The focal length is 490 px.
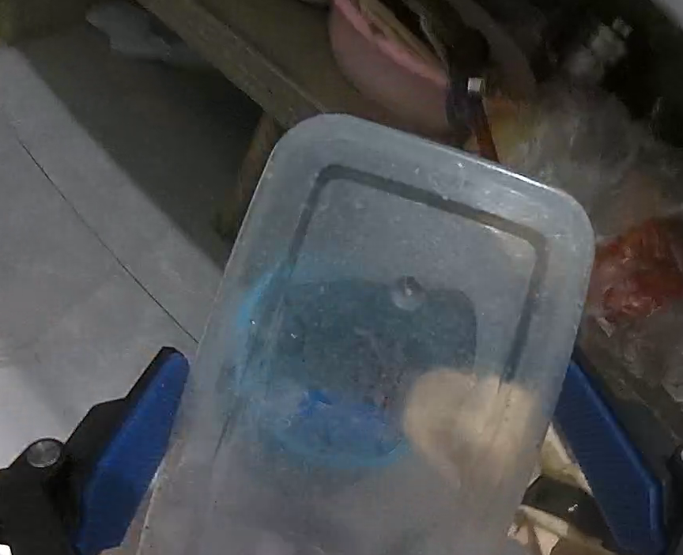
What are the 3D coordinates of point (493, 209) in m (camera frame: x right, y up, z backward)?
(0.034, 0.015, -0.105)

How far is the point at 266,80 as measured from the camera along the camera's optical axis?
0.503 meters

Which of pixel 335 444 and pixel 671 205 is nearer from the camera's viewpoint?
pixel 335 444

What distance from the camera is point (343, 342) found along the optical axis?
10.3 cm

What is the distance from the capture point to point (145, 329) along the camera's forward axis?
65.7cm

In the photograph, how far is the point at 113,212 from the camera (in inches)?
28.05

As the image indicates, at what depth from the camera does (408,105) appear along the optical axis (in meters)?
0.488

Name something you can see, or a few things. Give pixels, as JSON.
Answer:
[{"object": "clear plastic food box", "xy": [388, 391]}]

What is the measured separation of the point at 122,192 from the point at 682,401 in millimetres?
879

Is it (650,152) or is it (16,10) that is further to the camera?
(16,10)

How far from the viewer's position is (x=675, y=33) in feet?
1.726

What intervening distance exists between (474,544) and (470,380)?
1.51 inches

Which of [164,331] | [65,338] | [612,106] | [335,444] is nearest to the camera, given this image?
[335,444]

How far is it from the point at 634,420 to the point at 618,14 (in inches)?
28.64

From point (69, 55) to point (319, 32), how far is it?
606 millimetres

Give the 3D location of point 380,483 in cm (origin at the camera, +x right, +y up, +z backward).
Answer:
(0.8, -4.5, -9.8)

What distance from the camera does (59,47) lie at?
799 millimetres

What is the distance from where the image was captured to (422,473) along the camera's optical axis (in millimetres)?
98
